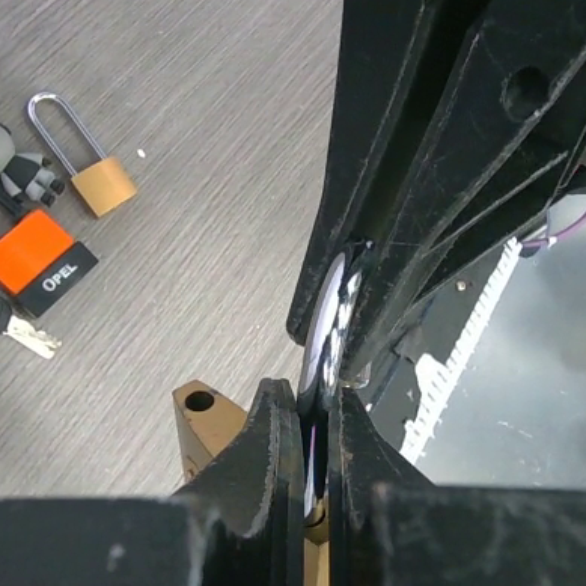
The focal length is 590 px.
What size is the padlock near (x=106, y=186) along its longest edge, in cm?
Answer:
7.4 centimetres.
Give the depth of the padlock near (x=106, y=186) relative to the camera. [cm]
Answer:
33.8 centimetres.
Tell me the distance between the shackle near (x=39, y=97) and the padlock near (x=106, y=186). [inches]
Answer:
2.3 inches.
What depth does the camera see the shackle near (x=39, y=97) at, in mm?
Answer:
328 millimetres.
